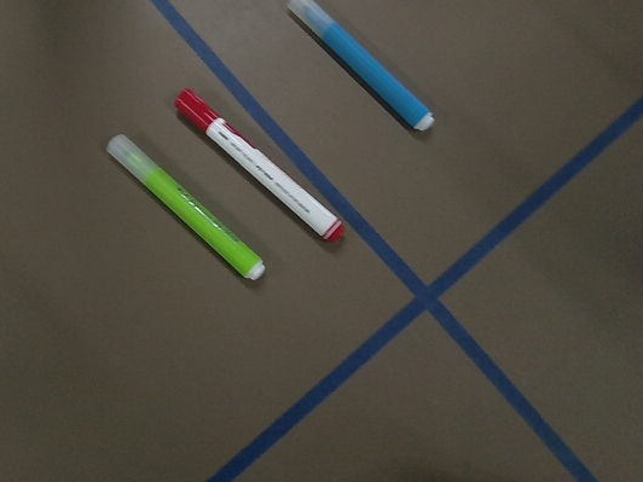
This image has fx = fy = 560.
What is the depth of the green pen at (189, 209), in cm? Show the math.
Physical span ≈ 13.6 cm
Endpoints: (113, 139), (260, 275)
Span in pixels = √((260 - 113)² + (275 - 139)²) = 200 px
Depth = focal length × physical span / span in pixels = 560 × 13.6 / 200 = 38.1 cm
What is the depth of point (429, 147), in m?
0.384
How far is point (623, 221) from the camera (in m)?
0.374
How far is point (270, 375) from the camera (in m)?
0.353
